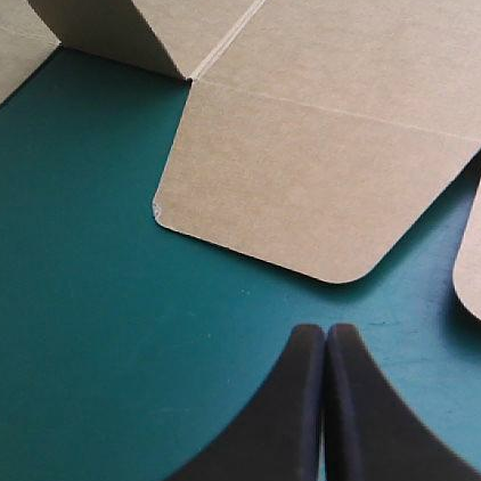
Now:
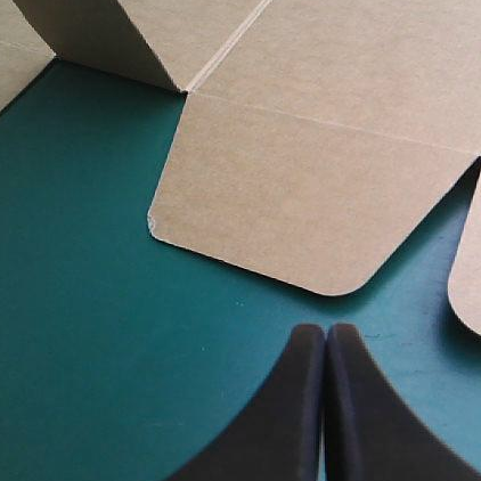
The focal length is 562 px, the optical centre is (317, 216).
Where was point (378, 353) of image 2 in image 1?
[384, 341]
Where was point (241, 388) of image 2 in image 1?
[246, 374]
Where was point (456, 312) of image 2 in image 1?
[461, 300]
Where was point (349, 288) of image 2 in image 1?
[354, 276]
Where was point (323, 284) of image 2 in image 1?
[328, 271]
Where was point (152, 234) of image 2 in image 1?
[157, 221]
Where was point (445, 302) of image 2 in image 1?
[450, 290]
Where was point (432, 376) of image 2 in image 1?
[437, 363]
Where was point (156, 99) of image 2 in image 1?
[161, 87]
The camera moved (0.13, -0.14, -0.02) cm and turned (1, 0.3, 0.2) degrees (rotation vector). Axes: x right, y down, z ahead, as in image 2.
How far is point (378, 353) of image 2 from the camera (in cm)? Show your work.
In image 1: (384, 341)
Lens distortion: small
Corrected for the turn = (384, 341) rotated by (-1, -0.3, -0.2) degrees = (382, 351)
Disparity in x = 382 - 378 = 4 px, too small to triangulate
Depth ≈ 24.5 cm
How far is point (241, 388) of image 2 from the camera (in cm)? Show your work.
In image 1: (246, 374)
Lens distortion: small
Corrected for the turn = (246, 374) rotated by (-1, -0.3, -0.2) degrees = (243, 385)
Disparity in y = 385 - 388 = -3 px, too small to triangulate
Depth ≈ 24.0 cm
